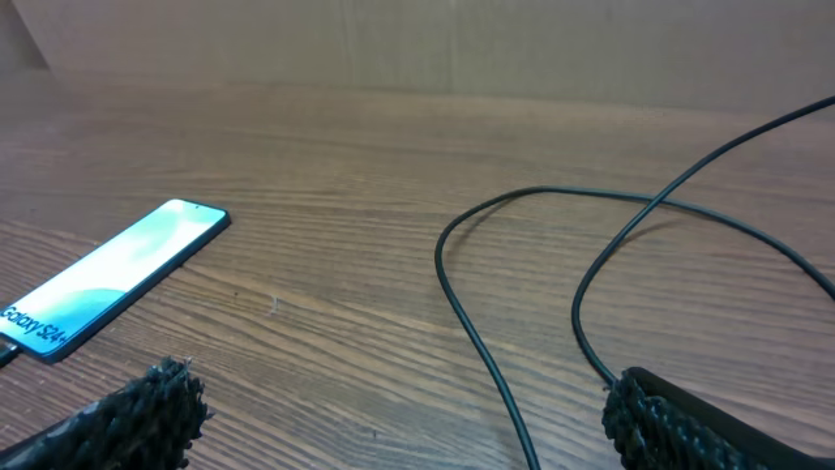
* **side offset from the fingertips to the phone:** 23.5 cm to the left.
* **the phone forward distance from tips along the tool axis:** 16.1 cm.
